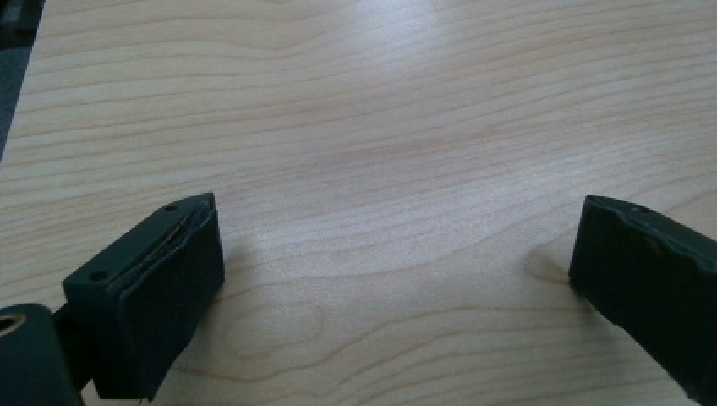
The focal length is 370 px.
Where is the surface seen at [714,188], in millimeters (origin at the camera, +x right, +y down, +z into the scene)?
(107, -4, 109)

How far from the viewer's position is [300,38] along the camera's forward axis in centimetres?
13.5

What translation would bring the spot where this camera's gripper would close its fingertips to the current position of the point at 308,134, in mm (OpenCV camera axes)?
(-26, -24, 6)

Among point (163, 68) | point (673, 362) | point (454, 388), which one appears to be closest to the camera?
point (673, 362)

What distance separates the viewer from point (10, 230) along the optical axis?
0.342 ft

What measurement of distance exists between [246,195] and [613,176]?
0.364 ft

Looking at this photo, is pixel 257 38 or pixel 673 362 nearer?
pixel 673 362

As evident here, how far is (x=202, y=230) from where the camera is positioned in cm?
7.7

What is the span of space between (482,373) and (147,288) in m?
0.08

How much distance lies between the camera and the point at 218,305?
0.10 m

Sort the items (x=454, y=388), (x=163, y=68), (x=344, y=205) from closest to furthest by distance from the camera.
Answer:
(x=454, y=388) → (x=344, y=205) → (x=163, y=68)

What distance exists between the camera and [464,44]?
13.3 cm

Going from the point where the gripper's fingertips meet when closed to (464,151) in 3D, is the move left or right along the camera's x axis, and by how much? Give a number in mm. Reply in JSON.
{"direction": "right", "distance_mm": 23}

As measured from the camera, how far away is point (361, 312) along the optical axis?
0.10 metres

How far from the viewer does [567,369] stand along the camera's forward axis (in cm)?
8.9

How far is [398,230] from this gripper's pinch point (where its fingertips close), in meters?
0.01

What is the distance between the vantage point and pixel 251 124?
119mm

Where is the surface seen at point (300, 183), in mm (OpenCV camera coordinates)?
(-18, -6, 110)

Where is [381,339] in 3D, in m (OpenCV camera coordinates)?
(0.006, 0.034, 0.092)

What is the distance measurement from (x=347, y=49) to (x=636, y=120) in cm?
10.0

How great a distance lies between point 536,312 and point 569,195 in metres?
0.04

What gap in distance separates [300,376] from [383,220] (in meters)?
0.05

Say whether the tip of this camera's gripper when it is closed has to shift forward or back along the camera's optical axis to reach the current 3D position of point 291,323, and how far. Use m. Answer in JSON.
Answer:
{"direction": "back", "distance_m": 0.018}

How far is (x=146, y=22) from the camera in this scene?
138 mm

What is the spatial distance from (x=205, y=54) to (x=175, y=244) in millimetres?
89

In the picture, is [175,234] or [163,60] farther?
[163,60]
